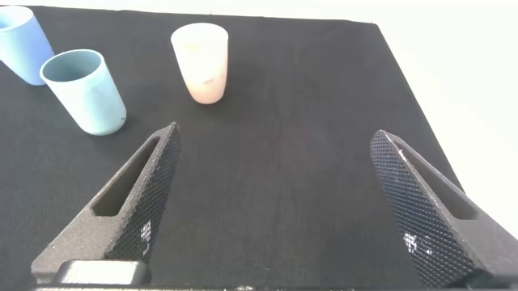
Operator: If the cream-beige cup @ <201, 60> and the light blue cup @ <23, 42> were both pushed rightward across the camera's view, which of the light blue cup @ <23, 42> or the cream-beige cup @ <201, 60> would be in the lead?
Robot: the cream-beige cup
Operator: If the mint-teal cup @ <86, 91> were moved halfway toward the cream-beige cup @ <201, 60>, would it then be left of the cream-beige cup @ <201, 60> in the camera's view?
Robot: yes
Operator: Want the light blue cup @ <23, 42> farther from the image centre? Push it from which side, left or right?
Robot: right
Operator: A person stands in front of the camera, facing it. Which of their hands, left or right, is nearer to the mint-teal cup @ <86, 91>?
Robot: right
